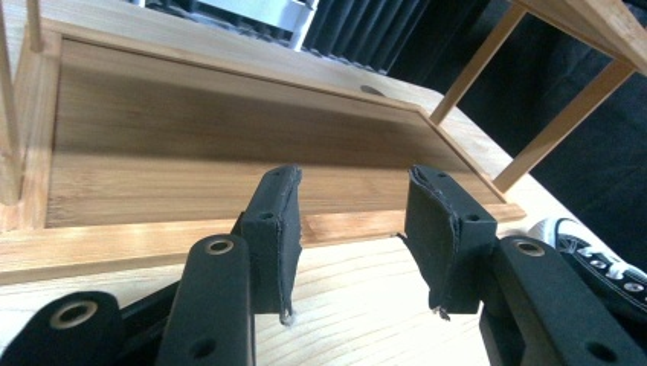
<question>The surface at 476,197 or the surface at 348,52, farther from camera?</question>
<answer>surface at 348,52</answer>
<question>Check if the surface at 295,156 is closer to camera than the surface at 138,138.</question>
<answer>No</answer>
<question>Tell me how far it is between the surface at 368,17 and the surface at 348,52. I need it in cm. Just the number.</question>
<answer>23.8</answer>
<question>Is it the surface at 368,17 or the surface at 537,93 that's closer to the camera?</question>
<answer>surface at 537,93</answer>
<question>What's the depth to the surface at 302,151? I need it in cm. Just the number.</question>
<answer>28.8</answer>
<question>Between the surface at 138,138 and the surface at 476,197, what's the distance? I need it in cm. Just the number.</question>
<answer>33.7</answer>
